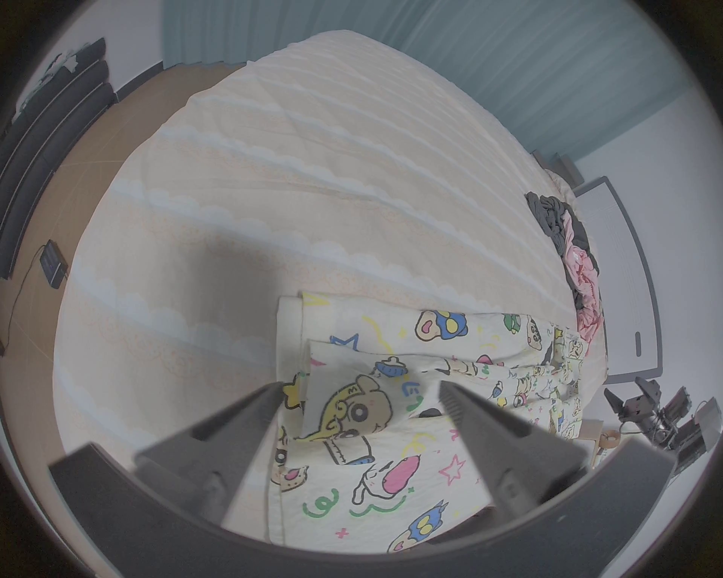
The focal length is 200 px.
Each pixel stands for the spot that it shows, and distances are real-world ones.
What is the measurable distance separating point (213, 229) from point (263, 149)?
0.300 ft

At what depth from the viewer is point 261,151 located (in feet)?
0.46

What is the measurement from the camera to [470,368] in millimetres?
136

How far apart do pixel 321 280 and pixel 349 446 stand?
105 mm

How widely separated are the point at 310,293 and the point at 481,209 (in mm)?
274

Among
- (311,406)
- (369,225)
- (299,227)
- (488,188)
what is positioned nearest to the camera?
(311,406)

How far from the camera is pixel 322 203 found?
0.15 metres

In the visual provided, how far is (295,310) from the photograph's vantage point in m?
0.12

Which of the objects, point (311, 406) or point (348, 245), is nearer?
point (311, 406)

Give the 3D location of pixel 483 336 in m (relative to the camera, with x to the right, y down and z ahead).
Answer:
(0.123, 0.047, 0.172)

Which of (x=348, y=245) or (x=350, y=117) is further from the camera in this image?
(x=350, y=117)

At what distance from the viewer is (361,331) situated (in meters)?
0.13

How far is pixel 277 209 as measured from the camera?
0.13 m

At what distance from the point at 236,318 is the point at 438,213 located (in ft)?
0.70

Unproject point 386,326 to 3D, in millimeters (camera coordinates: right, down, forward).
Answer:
(19, 26, 137)

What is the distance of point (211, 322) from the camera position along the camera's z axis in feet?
0.32

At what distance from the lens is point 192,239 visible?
104 mm

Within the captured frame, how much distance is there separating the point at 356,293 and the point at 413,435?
0.339 feet

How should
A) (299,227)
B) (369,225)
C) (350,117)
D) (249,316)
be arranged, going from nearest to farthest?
(249,316) < (299,227) < (369,225) < (350,117)

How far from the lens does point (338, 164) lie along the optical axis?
6.57 inches

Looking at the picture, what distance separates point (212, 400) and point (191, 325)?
45 millimetres

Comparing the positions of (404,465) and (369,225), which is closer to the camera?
(404,465)

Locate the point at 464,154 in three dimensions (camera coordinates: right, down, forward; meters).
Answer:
(0.194, -0.250, 0.291)
